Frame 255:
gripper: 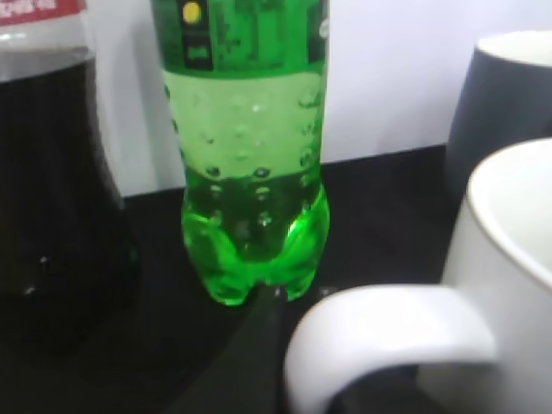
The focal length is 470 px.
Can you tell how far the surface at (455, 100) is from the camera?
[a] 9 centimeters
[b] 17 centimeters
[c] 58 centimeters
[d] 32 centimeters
[d] 32 centimeters
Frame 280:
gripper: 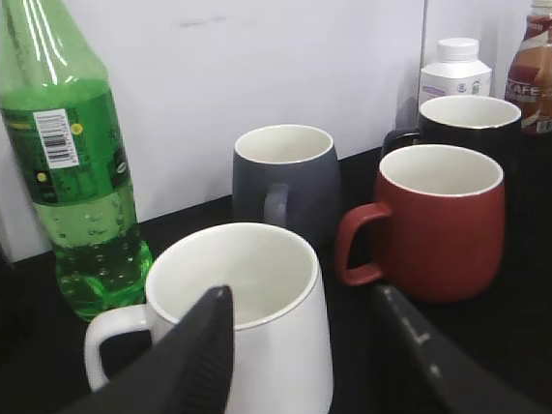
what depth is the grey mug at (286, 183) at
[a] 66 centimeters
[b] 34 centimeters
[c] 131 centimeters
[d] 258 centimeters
[b] 34 centimeters
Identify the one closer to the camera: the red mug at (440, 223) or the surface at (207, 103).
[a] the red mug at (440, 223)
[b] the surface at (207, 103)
[a] the red mug at (440, 223)
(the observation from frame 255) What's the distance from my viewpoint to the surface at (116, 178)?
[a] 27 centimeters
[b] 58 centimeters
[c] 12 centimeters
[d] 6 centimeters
[a] 27 centimeters
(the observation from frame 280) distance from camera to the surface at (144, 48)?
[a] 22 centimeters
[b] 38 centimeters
[b] 38 centimeters
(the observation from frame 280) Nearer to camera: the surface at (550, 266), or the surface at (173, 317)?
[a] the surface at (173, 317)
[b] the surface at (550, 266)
[a] the surface at (173, 317)
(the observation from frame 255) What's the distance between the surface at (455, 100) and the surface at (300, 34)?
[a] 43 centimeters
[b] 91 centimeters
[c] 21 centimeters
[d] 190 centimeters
[c] 21 centimeters
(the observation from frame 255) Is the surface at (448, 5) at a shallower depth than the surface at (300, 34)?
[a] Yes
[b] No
[b] No
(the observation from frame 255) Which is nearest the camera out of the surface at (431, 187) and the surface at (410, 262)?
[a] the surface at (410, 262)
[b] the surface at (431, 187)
[a] the surface at (410, 262)
